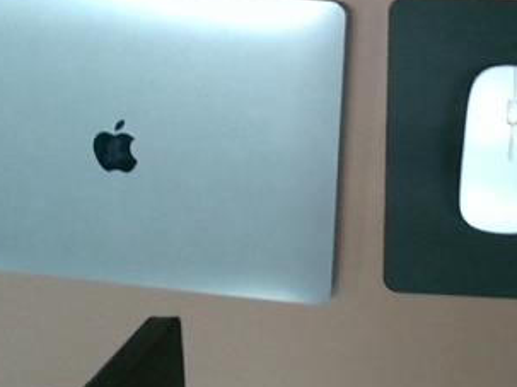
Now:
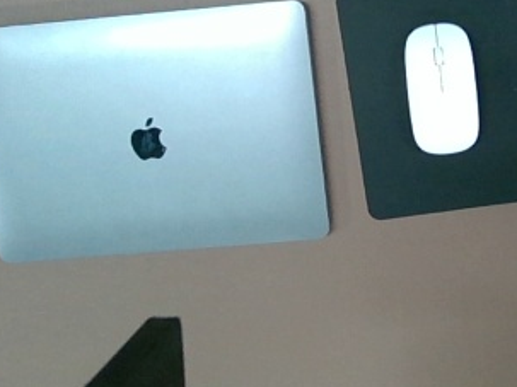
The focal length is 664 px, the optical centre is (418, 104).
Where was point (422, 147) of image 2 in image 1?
[467, 219]
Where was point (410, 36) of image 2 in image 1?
[480, 76]
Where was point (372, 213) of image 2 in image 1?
[388, 284]
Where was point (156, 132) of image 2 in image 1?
[126, 139]
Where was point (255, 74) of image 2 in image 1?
[266, 88]
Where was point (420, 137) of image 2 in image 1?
[467, 207]
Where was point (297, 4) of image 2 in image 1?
[337, 7]
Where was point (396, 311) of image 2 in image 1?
out of view
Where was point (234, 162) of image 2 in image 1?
[222, 194]
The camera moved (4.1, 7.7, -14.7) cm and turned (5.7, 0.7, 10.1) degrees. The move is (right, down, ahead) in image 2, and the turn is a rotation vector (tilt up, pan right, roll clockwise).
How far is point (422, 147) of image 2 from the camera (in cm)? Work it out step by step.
Match in image 1: (467, 219)
Lens distortion: small
With the camera's turn undone = (467, 219) rotated by (-5.7, -0.7, -10.1) degrees = (486, 278)
Parallax in y = 278 - 147 = 131 px
Pixels from centre = 278 - 104 = 174 px
Depth = (focal length * move down - pixels from centre * move ahead) / parallax = (664 * 7.7 - 174 * (-14.7)) / 131 = (5112.8 - (-2557.8)) / 131 = 7670.6 / 131 = 58.6 cm
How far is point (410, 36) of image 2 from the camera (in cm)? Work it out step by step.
Match in image 1: (480, 76)
Lens distortion: small
With the camera's turn undone = (480, 76) rotated by (-5.7, -0.7, -10.1) degrees = (472, 132)
Parallax in y = 132 - 36 = 96 px
Pixels from centre = 132 - 104 = 28 px
Depth = (focal length * move down - pixels from centre * move ahead) / parallax = (664 * 7.7 - 28 * (-14.7)) / 96 = (5112.8 - (-411.6)) / 96 = 5524.4 / 96 = 57.5 cm
